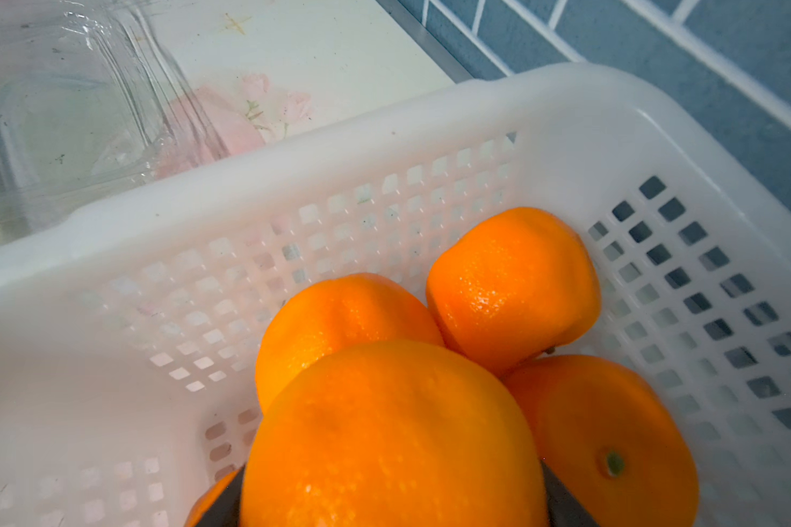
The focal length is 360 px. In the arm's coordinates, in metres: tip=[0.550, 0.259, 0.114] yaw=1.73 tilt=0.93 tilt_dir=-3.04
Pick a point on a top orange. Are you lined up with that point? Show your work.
Top orange: at (392, 418)
Where the gripper would land if lowered vertically: (383, 466)
Error right in the picture ≈ -0.001 m
Error up in the picture ≈ 0.008 m
Picture right, in the arm's axes = (cos(yaw), sin(yaw)) = (cos(1.73), sin(1.73)) = (-0.159, 0.987)
Picture up, in the arm's axes = (-sin(yaw), cos(yaw)) = (-0.987, -0.159)
Move = error right × picture right + error up × picture up = -0.001 × (-0.159, 0.987) + 0.008 × (-0.987, -0.159) = (-0.008, -0.002) m
New position = tip + move = (0.550, 0.259) + (-0.008, -0.002) = (0.542, 0.257) m
Length of the move = √((-0.008)² + (-0.002)²) = 0.008 m
Lined up (within 0.02 m)? 0.008 < 0.02, so yes
